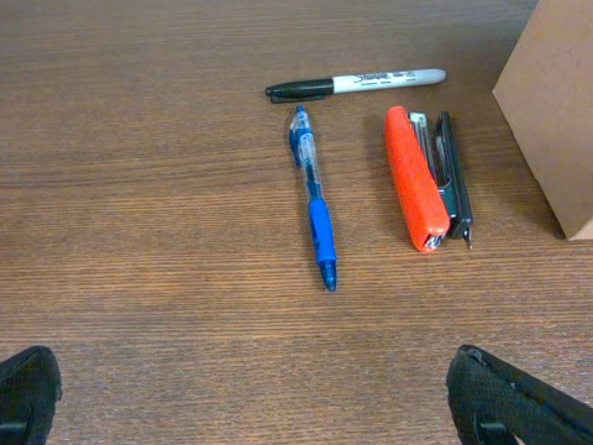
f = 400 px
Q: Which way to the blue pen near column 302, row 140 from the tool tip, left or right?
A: right
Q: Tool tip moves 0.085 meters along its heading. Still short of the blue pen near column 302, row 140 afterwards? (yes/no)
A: yes
